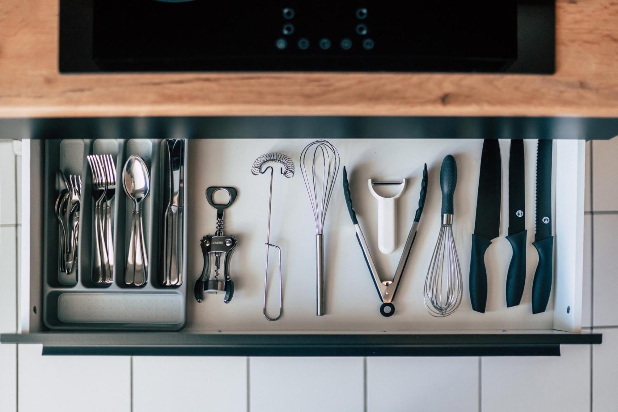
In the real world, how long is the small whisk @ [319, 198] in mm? Maybe 275 mm.
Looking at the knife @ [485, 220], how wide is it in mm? 38 mm
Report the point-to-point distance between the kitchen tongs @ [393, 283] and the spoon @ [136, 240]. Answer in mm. It comes to 402 mm.
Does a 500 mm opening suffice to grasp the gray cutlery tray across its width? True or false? True.
